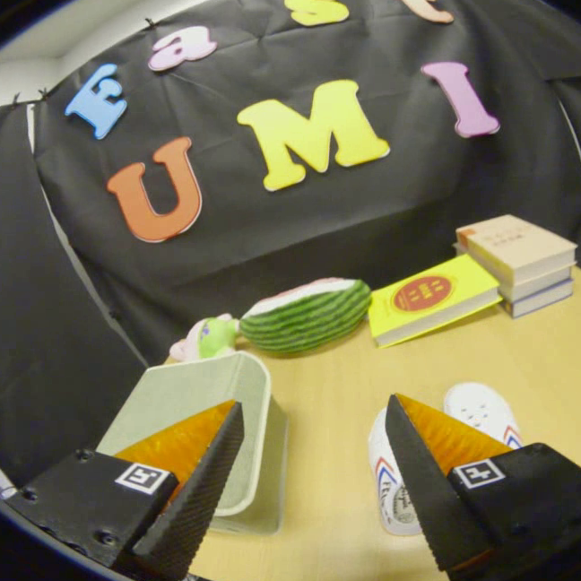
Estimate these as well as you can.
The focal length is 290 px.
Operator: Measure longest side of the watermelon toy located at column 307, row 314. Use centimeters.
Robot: approximately 29.2 cm
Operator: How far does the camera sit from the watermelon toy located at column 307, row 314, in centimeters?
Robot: approximately 56.8 cm
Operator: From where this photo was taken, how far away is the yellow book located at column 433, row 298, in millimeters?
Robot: approximately 557 mm
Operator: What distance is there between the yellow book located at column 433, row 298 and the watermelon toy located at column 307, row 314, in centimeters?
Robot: approximately 26.0 cm
